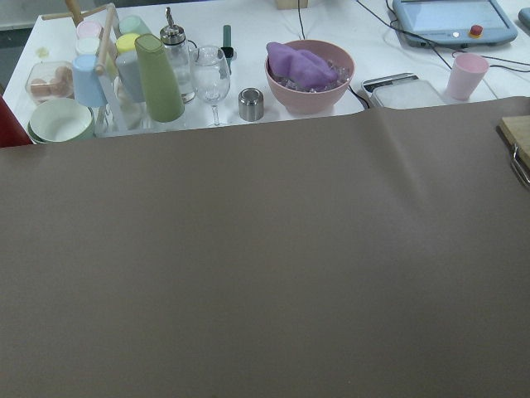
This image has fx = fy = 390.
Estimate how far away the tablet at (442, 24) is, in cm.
104.3
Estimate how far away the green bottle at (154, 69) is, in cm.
67.7
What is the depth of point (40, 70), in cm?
89.6
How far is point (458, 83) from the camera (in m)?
0.878
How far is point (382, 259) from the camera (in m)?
0.555
